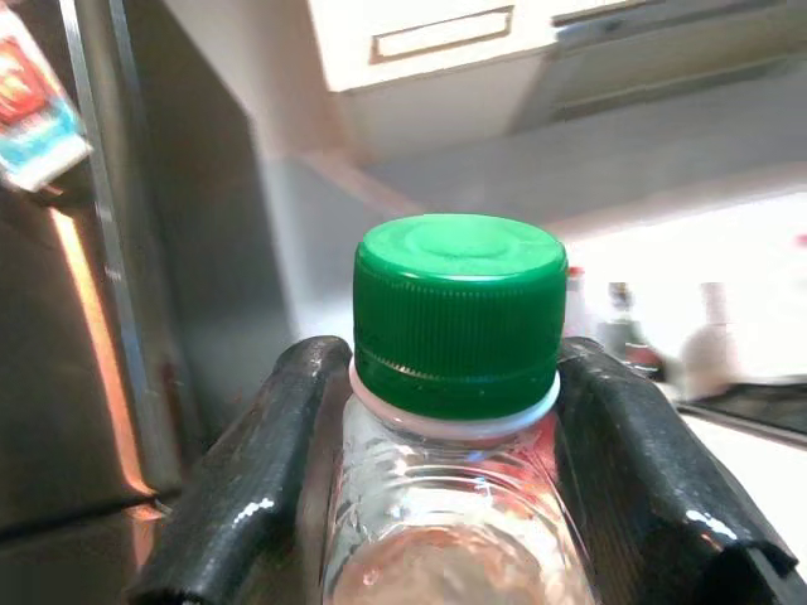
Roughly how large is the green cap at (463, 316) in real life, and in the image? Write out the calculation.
Physical size ~ 2.9 cm
Edges: (355, 311), (563, 322)
Apparent size = sqrt((563 - 355)**2 + (322 - 311)**2) = 208 px
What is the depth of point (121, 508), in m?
0.381
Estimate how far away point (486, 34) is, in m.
0.641
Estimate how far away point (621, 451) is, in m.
0.063
